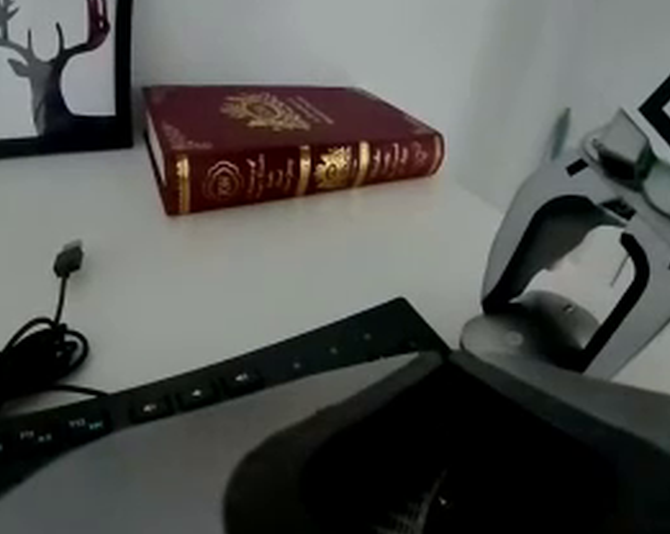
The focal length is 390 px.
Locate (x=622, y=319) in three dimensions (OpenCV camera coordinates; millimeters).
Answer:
(136, 34, 161)

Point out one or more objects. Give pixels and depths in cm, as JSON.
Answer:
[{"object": "mouse", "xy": [537, 327], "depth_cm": 20.8}]

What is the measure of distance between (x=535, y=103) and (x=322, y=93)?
1.711 feet

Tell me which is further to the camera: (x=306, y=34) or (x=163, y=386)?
(x=306, y=34)

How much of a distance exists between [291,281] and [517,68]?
61.5 centimetres

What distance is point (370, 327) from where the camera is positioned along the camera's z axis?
8.05 inches

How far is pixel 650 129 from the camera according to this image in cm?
12.0

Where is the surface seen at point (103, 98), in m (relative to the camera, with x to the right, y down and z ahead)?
(-0.223, -0.141, 0.329)

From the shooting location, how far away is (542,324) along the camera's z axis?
208 mm

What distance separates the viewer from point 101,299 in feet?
0.727

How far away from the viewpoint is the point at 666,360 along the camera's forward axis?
21.8 cm

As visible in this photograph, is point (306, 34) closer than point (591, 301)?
No

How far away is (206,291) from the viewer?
0.241m

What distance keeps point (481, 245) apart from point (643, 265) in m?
0.160

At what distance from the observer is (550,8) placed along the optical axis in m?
0.532

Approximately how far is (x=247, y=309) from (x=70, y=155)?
25.1 centimetres

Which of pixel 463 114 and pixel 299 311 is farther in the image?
pixel 463 114

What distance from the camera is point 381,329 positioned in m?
0.203
